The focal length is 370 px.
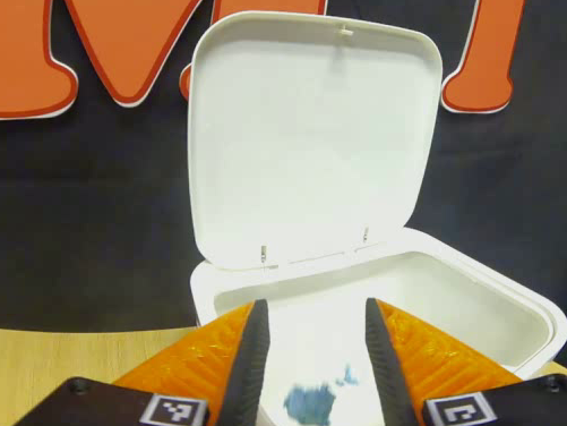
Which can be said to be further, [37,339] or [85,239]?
[37,339]

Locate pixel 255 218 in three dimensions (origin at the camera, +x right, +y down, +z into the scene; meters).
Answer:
(-0.020, 0.005, 0.261)

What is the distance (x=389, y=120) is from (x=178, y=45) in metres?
0.195

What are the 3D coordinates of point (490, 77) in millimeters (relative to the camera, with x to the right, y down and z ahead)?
(278, -195, 393)

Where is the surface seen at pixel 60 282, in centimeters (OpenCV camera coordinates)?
(-27.4, 11.0, 38.2)

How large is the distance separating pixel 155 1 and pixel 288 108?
0.162 m

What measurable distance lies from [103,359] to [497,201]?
690mm

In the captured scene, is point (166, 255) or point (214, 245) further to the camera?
point (166, 255)

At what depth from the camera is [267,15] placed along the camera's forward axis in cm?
17.8

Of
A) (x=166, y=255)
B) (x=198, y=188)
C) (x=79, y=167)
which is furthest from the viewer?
(x=166, y=255)

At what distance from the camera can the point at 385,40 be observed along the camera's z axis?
0.684 ft

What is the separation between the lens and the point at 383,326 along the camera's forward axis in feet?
0.409

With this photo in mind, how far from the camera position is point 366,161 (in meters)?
0.261

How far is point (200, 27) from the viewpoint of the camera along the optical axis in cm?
27.1

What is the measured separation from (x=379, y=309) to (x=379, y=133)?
162 millimetres

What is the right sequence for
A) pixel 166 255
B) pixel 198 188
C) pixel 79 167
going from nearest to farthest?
pixel 198 188
pixel 79 167
pixel 166 255

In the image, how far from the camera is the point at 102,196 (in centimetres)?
33.4

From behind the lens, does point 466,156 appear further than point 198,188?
Yes

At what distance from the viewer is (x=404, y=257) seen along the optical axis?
301 millimetres

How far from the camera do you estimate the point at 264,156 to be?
23.8 centimetres

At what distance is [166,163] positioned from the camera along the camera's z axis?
1.109ft

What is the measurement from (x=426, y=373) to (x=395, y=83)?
0.215 metres

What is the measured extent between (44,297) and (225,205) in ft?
1.108
